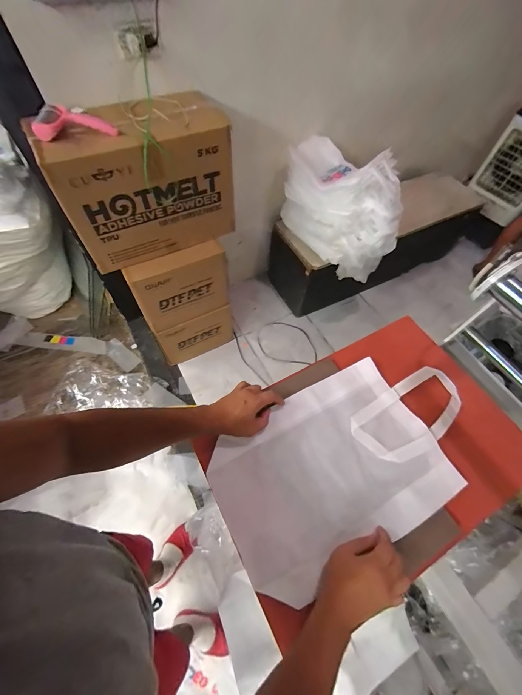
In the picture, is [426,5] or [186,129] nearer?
[186,129]

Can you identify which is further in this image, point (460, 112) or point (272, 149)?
point (460, 112)

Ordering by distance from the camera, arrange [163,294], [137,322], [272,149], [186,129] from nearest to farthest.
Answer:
[186,129]
[163,294]
[272,149]
[137,322]

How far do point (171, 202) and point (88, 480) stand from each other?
3.984 feet

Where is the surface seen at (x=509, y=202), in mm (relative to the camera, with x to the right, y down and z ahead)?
(1685, -985, 1948)

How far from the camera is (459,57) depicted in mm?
1405

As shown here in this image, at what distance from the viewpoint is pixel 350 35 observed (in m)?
1.177

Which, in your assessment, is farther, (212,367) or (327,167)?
(212,367)

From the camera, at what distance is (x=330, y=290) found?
161.1 cm

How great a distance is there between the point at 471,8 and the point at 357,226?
1.078m

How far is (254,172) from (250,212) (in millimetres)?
183

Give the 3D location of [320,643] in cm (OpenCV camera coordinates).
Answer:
(7.5, 37.3, 36.1)

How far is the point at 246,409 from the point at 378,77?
167.0 centimetres

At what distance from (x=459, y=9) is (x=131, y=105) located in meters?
1.463

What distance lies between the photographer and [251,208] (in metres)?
1.493

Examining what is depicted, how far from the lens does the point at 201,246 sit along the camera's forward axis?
3.726ft

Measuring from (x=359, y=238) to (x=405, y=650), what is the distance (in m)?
1.304

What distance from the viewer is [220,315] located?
4.582ft

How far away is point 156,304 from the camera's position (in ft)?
3.761

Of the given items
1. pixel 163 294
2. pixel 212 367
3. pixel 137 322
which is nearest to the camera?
pixel 163 294

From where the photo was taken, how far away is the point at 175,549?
1166 mm

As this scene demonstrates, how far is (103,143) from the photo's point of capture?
0.746 meters

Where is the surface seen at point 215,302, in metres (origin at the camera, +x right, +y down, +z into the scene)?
(-0.205, -0.207, 1.304)
